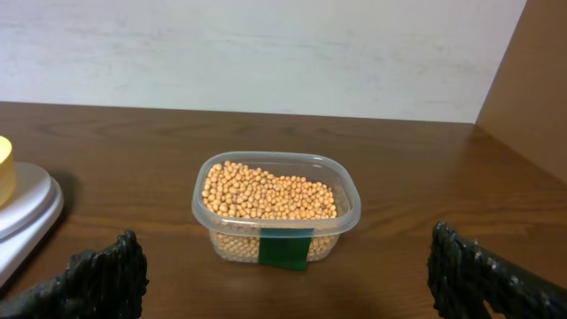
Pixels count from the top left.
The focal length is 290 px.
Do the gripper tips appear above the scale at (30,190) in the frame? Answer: No.
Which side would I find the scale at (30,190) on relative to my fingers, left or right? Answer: I'm going with left.
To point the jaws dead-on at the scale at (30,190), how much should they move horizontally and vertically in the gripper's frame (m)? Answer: It's 0.259 m left and 0.081 m down in the gripper's frame.
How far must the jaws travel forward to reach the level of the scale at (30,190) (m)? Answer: Roughly 0.180 m.
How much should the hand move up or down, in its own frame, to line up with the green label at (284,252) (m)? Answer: Move 0.120 m down.
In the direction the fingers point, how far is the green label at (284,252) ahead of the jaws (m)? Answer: About 0.135 m.
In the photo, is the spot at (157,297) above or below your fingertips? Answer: In the photo, the spot at (157,297) is below the fingertips.
